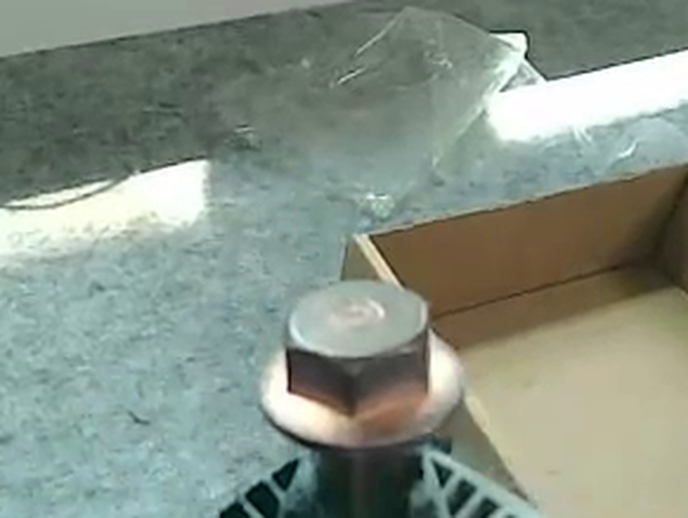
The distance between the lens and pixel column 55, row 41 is 49.7cm.
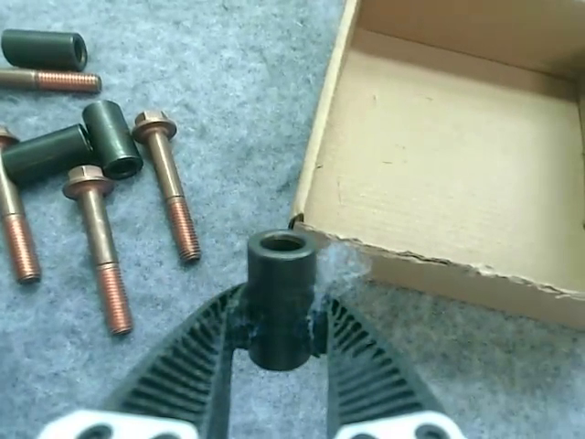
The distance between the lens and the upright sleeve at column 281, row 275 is 10.6cm.
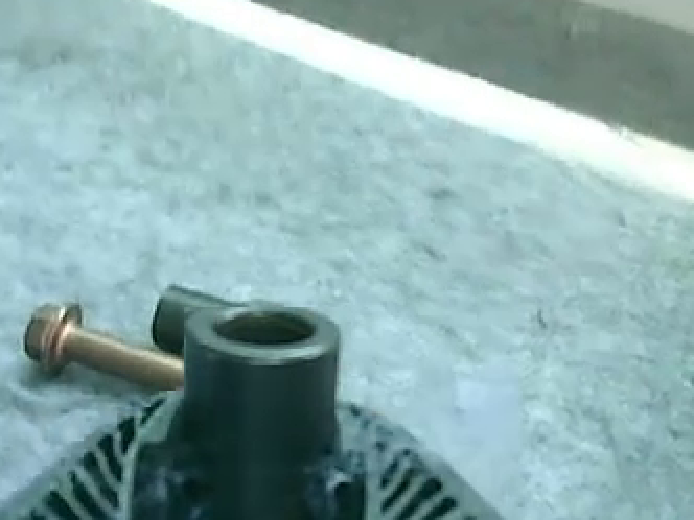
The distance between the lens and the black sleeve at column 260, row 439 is 10.1cm.
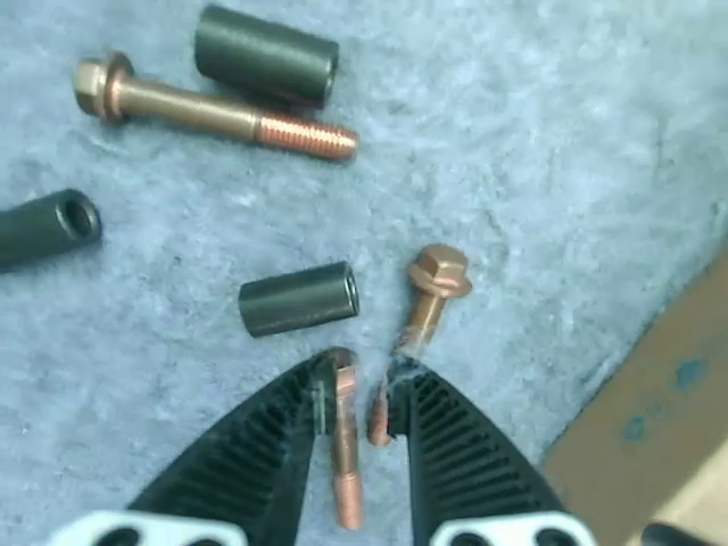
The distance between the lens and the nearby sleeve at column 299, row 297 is 15.3cm.
